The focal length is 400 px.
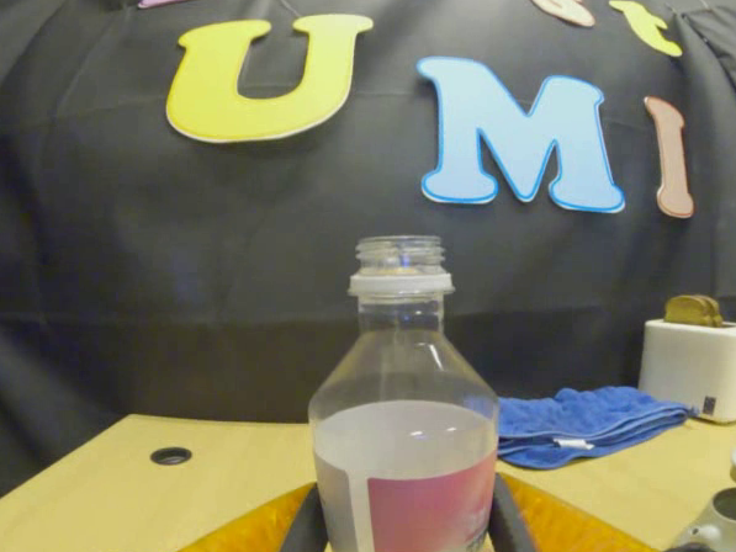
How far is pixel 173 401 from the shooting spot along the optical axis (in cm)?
52.0

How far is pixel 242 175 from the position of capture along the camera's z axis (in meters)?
0.55

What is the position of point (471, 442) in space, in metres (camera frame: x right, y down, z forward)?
(0.028, 0.051, 0.095)

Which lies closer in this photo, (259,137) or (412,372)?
(412,372)

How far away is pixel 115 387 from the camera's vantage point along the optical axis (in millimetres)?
507

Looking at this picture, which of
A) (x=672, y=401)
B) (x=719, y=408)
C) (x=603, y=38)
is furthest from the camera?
(x=603, y=38)

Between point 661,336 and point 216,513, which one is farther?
point 661,336

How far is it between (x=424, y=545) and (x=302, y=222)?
51.4cm

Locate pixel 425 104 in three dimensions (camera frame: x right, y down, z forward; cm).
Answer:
(9.0, -32.6, 59.2)

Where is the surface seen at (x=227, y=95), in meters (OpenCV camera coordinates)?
(-0.234, -0.340, 0.557)

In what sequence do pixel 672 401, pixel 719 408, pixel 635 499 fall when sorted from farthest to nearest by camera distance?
pixel 672 401 > pixel 719 408 > pixel 635 499

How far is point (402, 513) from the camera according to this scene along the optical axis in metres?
0.09

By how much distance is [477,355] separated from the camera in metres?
0.57

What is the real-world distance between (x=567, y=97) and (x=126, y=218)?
81.0 cm

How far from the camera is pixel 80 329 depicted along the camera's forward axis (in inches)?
19.77

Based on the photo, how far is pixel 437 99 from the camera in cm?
59.4

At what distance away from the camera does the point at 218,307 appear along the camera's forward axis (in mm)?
534

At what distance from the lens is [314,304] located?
0.55 m

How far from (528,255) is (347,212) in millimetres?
293

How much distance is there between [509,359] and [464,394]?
0.53m

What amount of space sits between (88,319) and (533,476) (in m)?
0.67

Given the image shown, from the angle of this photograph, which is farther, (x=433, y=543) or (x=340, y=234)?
(x=340, y=234)

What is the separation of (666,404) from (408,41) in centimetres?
82.3
